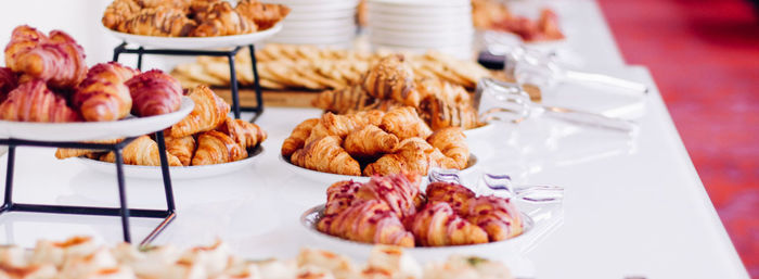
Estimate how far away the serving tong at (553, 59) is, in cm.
183.1
